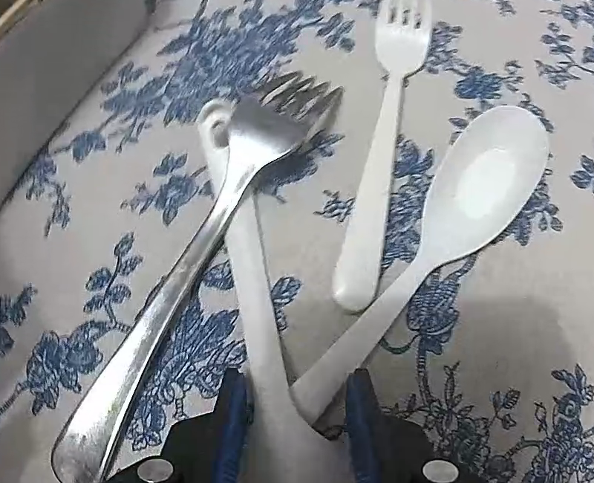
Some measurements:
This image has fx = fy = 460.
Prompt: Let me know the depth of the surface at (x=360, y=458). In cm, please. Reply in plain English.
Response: The z-distance from the camera to the surface at (x=360, y=458) is 9.0cm.

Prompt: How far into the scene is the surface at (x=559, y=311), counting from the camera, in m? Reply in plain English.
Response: The surface at (x=559, y=311) has a depth from the camera of 0.136m.

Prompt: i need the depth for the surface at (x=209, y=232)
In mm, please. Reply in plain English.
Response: The z-distance from the camera to the surface at (x=209, y=232) is 152mm.

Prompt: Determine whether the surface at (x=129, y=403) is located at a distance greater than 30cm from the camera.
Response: Nope

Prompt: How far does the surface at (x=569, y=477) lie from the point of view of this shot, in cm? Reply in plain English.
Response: Relative to the camera, the surface at (x=569, y=477) sits at a depth of 11.2cm.

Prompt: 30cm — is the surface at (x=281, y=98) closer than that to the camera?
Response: Yep

